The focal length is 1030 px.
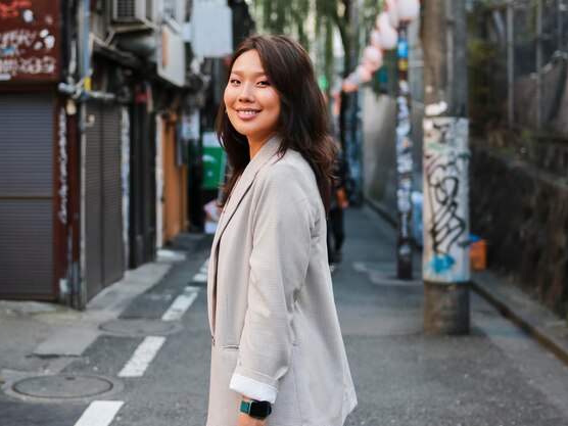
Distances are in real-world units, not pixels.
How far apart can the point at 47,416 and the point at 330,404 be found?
3977 millimetres

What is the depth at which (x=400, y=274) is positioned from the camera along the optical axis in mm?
14438

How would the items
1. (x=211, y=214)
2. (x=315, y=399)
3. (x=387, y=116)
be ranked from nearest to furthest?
(x=315, y=399) < (x=211, y=214) < (x=387, y=116)

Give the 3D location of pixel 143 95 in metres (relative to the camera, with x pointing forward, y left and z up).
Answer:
(15.08, 2.05, 1.72)

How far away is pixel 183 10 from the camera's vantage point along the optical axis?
19.8 metres

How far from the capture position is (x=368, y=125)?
4005 centimetres

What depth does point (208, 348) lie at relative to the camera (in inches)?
350

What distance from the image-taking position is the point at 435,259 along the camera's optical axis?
9.84 m

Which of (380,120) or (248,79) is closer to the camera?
(248,79)

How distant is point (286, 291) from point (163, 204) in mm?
15465

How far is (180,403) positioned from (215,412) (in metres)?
4.09

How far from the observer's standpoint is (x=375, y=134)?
36924mm

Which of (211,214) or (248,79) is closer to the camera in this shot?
(248,79)

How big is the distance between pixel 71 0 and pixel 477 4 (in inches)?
407

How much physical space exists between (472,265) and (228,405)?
1237 cm

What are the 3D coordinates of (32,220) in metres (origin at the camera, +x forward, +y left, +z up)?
(10.63, 2.60, -0.07)

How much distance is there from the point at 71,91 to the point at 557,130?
7321mm

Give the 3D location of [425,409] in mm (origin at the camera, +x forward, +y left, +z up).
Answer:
(6853, -935, -1297)

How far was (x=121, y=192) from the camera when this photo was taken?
13.7 m

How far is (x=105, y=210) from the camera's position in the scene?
12.5 meters

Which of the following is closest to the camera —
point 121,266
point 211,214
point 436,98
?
point 436,98

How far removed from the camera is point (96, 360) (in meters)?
8.41

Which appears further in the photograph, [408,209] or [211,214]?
[211,214]
